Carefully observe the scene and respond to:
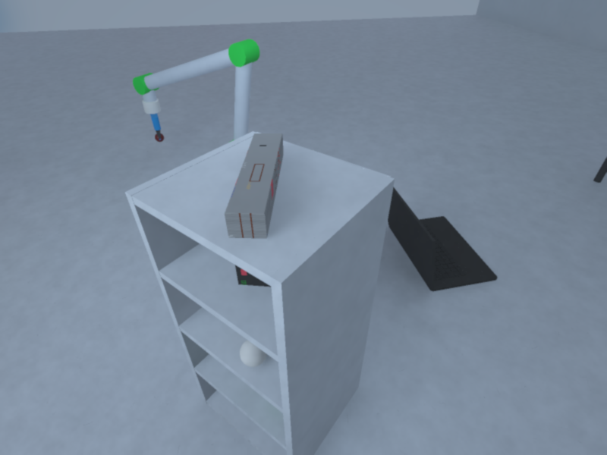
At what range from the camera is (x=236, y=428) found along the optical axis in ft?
2.48

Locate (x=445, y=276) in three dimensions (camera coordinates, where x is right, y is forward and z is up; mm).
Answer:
(435, 1095, -150)

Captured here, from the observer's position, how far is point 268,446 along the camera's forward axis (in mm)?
727

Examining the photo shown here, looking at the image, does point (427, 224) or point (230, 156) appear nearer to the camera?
point (230, 156)

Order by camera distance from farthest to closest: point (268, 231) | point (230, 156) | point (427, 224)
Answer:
point (427, 224) → point (230, 156) → point (268, 231)

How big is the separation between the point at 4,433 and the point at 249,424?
52.1cm

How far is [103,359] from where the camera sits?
0.90 m

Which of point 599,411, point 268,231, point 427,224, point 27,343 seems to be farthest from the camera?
point 427,224

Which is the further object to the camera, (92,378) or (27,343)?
(27,343)

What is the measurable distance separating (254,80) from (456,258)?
216.9 cm

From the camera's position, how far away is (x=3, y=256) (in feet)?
3.93

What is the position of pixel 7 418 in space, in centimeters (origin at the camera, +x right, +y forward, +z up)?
(-64.9, 78.6, -42.1)

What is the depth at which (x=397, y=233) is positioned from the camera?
3.994ft

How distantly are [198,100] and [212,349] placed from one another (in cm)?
215.3

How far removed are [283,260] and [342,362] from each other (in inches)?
13.84

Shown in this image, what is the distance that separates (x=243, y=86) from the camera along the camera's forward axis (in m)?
1.27

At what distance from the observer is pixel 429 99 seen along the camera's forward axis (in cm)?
236.8

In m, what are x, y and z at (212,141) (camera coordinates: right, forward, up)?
(-0.482, 1.890, 0.454)

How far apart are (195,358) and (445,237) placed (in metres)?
0.91

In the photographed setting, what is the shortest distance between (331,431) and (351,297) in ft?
1.31

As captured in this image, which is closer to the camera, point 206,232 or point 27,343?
point 206,232

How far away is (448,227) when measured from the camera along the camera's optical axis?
1283 millimetres

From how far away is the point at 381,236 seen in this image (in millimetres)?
537
